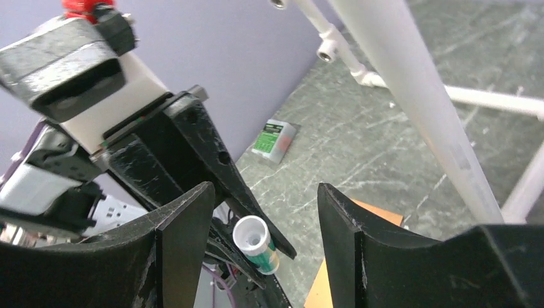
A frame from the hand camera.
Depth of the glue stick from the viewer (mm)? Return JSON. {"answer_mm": 167}
